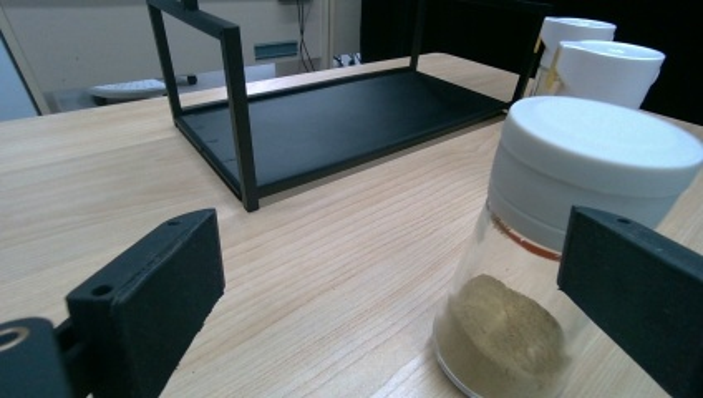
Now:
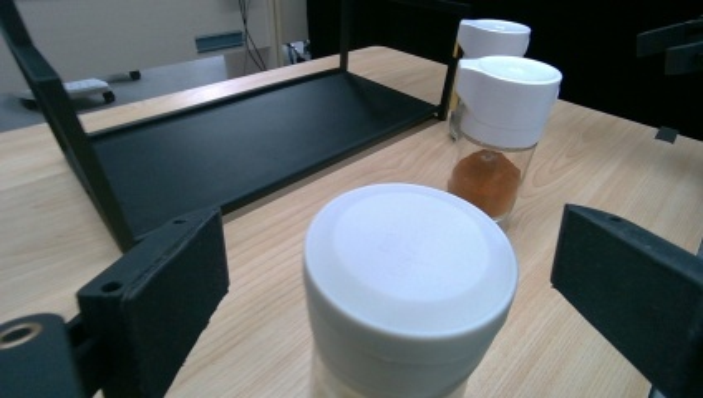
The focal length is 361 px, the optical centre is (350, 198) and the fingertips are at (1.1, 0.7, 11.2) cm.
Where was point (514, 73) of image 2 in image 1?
[615, 52]
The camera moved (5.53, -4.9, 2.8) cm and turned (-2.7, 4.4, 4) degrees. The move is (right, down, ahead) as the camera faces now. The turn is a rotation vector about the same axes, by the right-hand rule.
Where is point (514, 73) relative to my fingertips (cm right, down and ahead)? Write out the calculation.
Same point in image 1: (615, 52)
Lens distortion: small
With the camera's turn undone = (615, 52) rotated by (2.7, -4.4, -4) degrees = (569, 23)
Disparity in x = 569 - 514 = 55 px
Pixels from centre = 569 - 350 = 219 px
Depth = (focal length × move right - pixels from centre × move ahead) / disparity = (361 × 5.53 - 219 × 2.8) / 55 = (1996.33 - 613.2) / 55 = 1383.13 / 55 = 25.1 cm
Right of the camera ≈ 11.6 cm
Down from the camera ≈ -8.7 cm
Offset = (right, down, depth) - fingertips = (11.6, -8.7, 25.1) - (1.1, 0.7, 11.2) = (10.5, -9.4, 13.9) cm
Between the fingers? no
